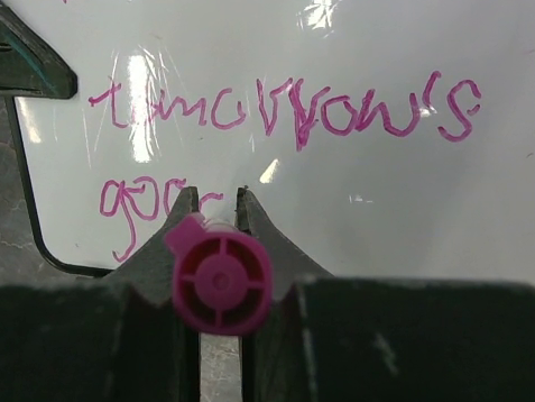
Measured from the camera, the closer of the whiteboard at (357, 51) and the magenta end cap at (222, 282) is the magenta end cap.
In reality, the magenta end cap at (222, 282) is 0.6 inches wide.
